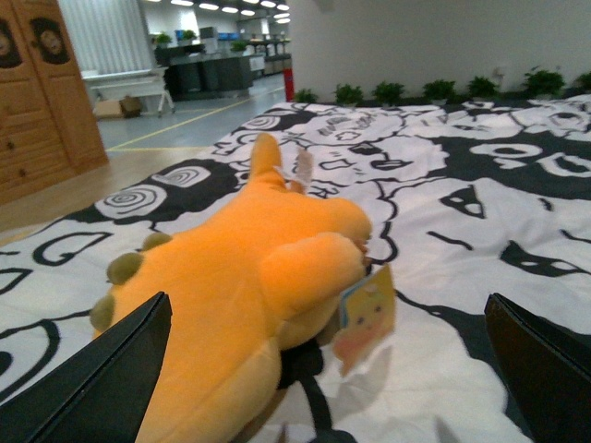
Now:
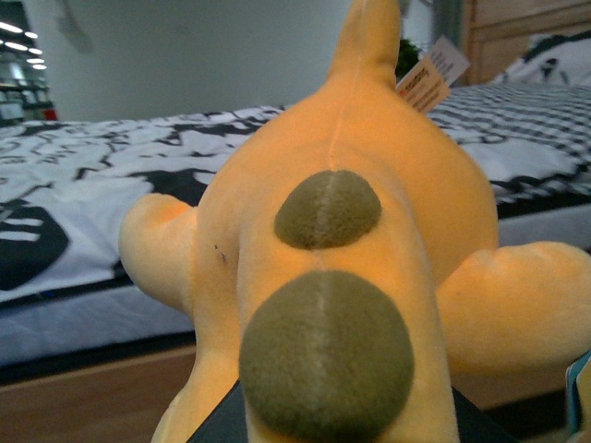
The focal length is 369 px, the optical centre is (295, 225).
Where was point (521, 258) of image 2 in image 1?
moved
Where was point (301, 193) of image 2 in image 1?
moved
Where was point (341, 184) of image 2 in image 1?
moved
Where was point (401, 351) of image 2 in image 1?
on the gripper
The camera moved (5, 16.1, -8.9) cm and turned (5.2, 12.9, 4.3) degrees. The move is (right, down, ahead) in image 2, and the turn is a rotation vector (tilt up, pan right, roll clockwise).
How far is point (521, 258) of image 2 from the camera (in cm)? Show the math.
In image 1: it moved, so can't triangulate
Depth by eye ≈ 11.2 cm
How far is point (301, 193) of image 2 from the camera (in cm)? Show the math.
In image 1: it moved, so can't triangulate
Depth by eye ≈ 7.0 cm
